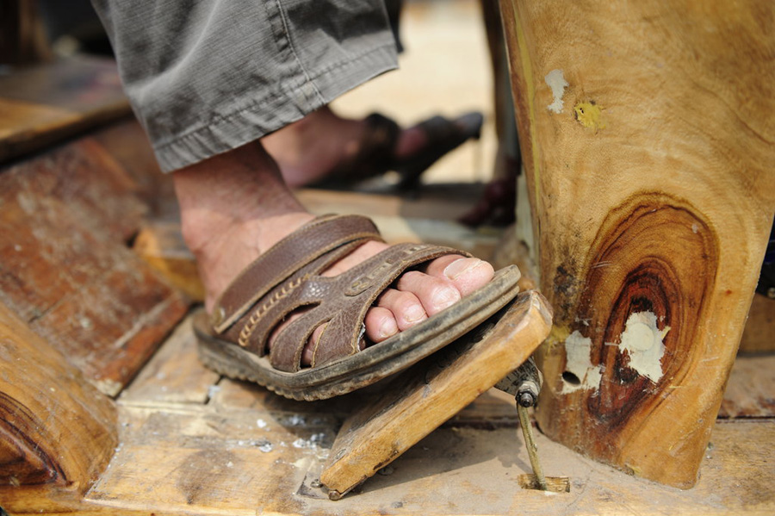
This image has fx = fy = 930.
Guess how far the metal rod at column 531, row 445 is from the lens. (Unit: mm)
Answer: Roughly 698 mm.
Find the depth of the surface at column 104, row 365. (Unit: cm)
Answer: Roughly 86.6 cm.
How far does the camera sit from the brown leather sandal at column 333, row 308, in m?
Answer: Roughly 0.741 m.
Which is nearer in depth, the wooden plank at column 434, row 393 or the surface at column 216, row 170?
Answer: The wooden plank at column 434, row 393.
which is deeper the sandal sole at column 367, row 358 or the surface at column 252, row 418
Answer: The surface at column 252, row 418.
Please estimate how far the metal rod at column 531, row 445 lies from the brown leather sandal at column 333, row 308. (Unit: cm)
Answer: Roughly 18.8 cm.
